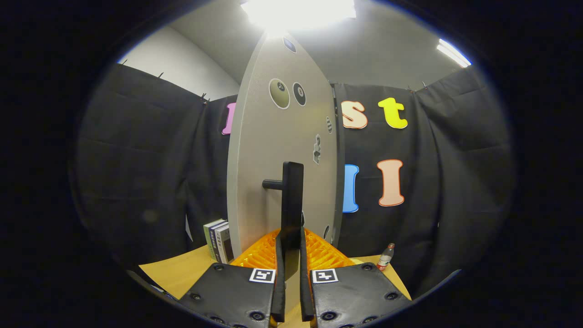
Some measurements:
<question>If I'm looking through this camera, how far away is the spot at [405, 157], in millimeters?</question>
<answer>Estimated at 602 mm.</answer>
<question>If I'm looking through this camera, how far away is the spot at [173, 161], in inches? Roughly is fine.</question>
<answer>27 in, roughly.</answer>
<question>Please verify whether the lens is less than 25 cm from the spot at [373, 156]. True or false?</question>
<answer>False.</answer>
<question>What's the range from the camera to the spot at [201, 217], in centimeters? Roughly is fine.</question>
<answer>74 cm, roughly.</answer>
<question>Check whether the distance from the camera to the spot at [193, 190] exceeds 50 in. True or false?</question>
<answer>False.</answer>
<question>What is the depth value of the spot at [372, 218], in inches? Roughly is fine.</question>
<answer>Around 24 in.</answer>
